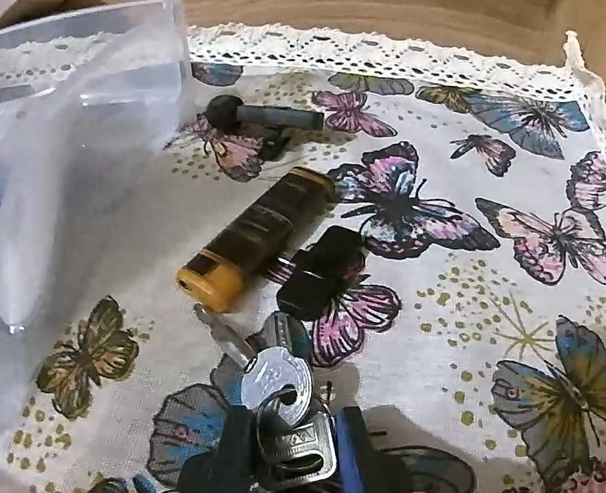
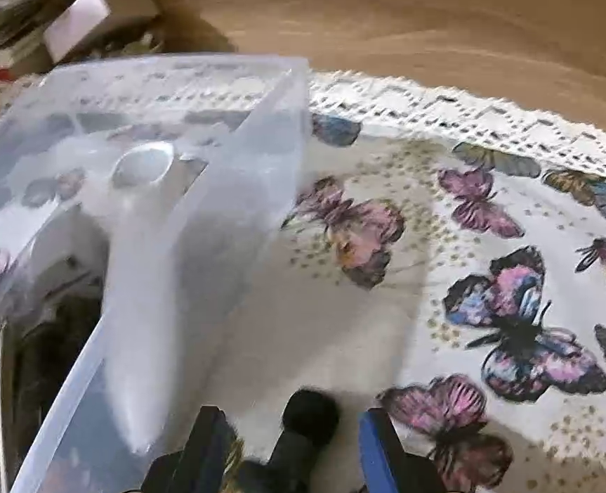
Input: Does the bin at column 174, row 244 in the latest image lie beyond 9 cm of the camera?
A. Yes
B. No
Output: A
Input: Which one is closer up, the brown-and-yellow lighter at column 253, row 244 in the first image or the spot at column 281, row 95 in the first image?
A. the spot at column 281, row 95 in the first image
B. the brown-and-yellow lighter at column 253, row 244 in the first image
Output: B
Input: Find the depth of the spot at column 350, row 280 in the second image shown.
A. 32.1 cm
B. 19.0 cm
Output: B
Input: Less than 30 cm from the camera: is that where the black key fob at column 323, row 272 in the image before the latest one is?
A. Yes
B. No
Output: A
